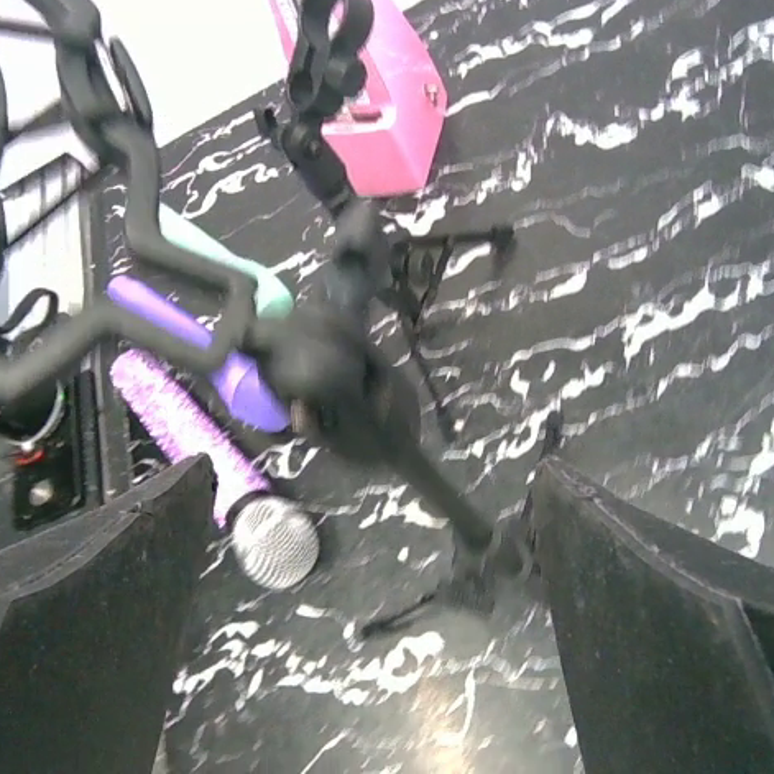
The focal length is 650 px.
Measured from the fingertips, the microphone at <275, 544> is 26.3 centimeters away.
